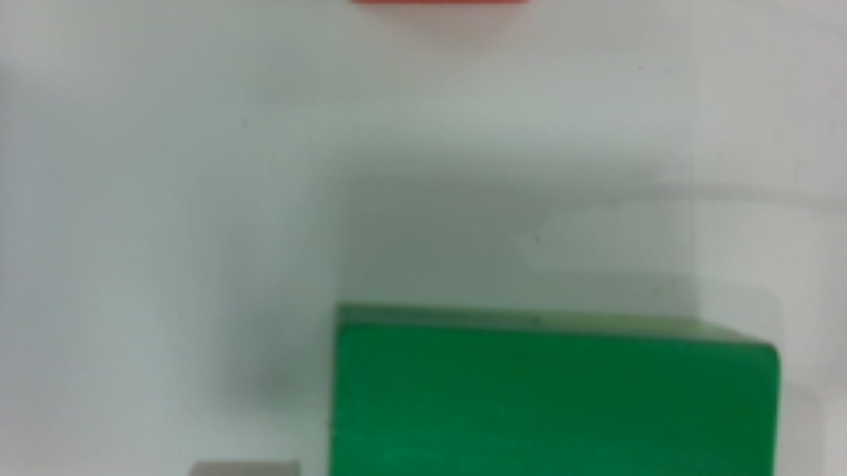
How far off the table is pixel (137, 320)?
0.0 in
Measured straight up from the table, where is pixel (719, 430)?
1.2 in
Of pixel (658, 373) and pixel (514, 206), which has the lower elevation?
pixel (514, 206)
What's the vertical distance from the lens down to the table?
6.6 in
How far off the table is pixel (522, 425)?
1.2 in
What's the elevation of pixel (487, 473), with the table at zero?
1.2 in
